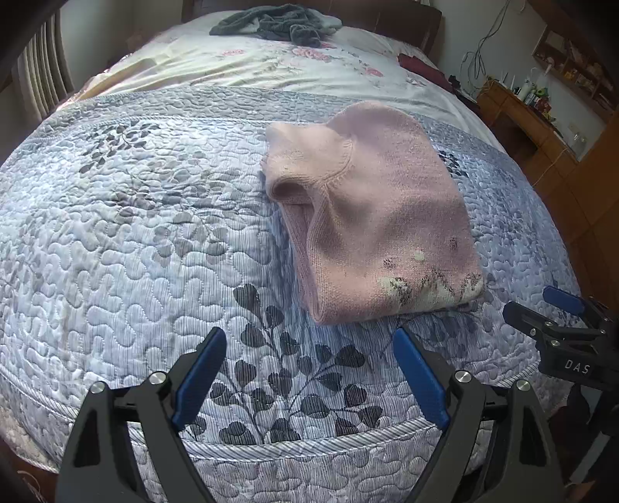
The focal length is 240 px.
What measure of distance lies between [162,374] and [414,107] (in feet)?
2.556

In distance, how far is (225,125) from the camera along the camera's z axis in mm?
348

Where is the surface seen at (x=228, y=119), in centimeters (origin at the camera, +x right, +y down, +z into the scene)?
(-15.0, -26.3, 36.0)

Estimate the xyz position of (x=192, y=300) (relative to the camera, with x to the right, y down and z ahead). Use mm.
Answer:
(-105, 34, 192)

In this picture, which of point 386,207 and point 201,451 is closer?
point 201,451

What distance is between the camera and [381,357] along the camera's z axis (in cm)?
20.0

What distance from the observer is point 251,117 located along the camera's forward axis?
15.35 inches

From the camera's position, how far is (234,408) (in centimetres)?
15.7

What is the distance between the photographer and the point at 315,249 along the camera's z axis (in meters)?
0.195

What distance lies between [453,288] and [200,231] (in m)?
0.273

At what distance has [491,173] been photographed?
42.5 centimetres

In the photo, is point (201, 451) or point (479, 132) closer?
point (201, 451)

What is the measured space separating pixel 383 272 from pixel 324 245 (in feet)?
0.191

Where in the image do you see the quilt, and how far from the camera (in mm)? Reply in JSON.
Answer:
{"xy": [135, 240], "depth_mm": 208}

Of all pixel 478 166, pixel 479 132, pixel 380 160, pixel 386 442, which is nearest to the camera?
pixel 386 442

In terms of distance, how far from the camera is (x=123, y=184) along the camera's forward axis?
230 millimetres

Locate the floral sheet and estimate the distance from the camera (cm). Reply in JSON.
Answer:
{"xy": [231, 65], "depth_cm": 49.4}

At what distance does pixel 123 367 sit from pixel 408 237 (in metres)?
0.297

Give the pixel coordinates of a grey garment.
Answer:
(279, 23)

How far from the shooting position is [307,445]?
15.1 cm
